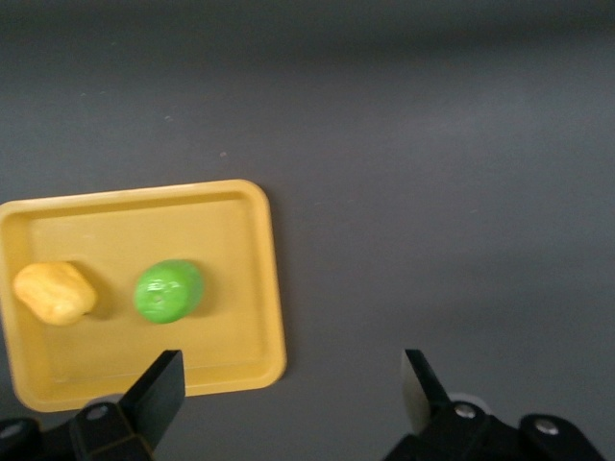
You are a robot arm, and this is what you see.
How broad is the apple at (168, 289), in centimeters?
about 7.6 cm
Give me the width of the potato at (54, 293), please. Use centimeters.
about 8.7 cm
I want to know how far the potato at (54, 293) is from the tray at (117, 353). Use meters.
about 0.114 m
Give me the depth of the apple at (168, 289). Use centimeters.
about 41.7 cm
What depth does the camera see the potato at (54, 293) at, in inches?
about 16.4 in
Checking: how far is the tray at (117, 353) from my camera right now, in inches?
about 18.8 in
